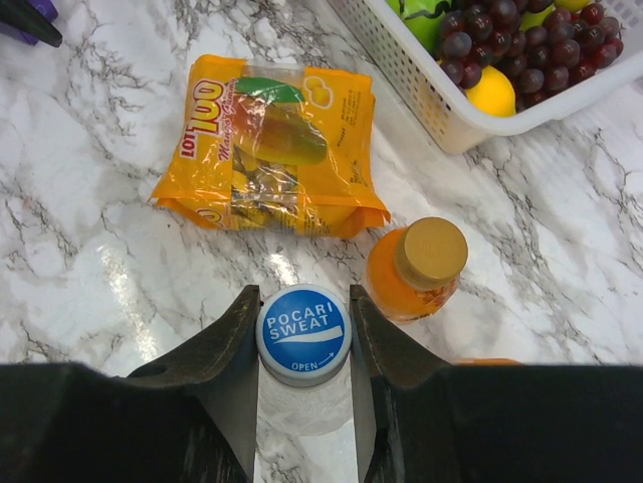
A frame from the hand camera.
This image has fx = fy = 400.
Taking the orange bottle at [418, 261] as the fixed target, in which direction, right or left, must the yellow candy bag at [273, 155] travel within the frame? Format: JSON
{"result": "right"}
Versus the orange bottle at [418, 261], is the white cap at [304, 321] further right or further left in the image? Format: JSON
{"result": "left"}
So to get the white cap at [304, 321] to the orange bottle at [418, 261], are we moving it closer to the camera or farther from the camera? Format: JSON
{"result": "farther"}
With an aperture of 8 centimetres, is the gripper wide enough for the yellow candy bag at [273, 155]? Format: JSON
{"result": false}
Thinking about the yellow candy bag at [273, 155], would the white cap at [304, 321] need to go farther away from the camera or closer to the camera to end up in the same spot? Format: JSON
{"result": "farther"}
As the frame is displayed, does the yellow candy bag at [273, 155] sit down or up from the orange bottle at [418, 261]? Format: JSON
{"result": "up"}
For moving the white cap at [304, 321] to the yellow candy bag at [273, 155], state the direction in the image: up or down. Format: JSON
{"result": "up"}
